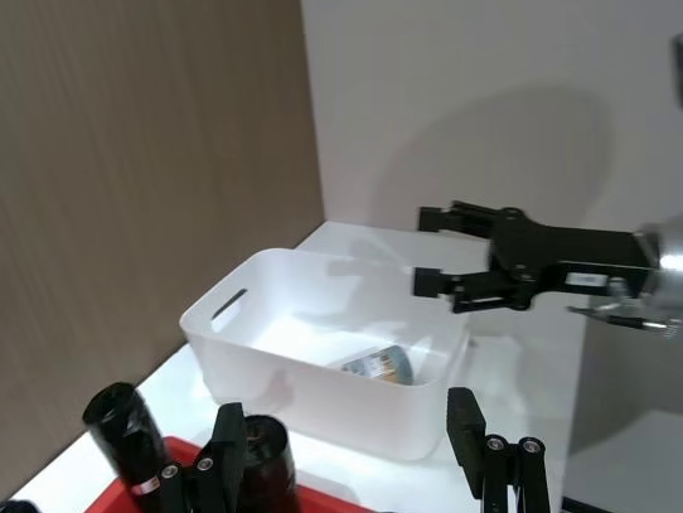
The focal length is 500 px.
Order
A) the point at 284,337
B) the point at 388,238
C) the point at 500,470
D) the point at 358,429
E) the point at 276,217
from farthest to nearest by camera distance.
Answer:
the point at 388,238
the point at 276,217
the point at 284,337
the point at 358,429
the point at 500,470

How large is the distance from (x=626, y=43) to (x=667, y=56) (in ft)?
0.160

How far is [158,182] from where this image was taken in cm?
59.0

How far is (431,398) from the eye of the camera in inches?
16.99

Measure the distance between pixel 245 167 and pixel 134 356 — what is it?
1.005 ft

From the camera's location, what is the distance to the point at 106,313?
55.8cm

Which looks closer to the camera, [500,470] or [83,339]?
[500,470]

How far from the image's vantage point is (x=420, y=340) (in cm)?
62.5

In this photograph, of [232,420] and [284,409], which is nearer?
[232,420]

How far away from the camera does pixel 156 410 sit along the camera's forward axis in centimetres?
58.7

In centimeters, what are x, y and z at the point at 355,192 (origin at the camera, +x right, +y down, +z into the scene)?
(2.6, -11.9, 91.8)

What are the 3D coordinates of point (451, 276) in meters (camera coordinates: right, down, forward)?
(0.070, 0.013, 0.320)

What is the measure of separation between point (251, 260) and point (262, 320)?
0.086m

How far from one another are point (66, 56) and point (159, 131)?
0.434 feet

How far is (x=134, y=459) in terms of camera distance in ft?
1.213

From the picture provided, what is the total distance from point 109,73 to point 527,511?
21.31 inches

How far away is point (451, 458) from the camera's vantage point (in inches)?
19.41

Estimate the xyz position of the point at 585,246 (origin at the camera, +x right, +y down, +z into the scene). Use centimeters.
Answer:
(16.0, -0.7, 32.9)

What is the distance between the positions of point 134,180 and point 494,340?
0.485 metres

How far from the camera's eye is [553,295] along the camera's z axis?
721 mm

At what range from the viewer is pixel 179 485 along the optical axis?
150 mm

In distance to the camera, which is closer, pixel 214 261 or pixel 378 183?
pixel 214 261

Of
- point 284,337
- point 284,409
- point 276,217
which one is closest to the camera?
point 284,409
